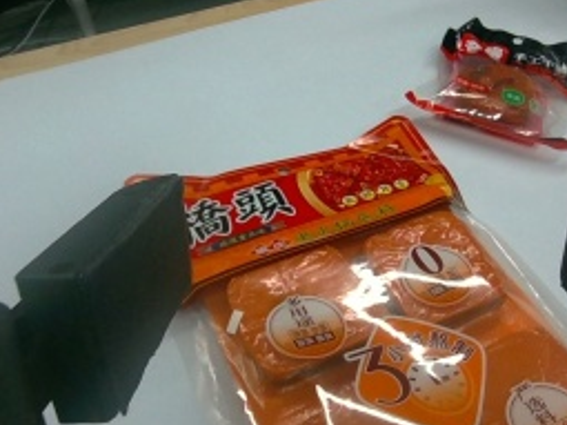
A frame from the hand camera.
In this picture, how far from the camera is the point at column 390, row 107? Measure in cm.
35.4 cm
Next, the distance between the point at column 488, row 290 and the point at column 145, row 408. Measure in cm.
16.0 cm
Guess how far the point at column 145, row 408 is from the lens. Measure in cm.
21.0 cm
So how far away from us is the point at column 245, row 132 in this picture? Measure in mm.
341 mm
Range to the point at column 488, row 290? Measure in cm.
21.6 cm
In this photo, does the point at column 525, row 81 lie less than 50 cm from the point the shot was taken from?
yes
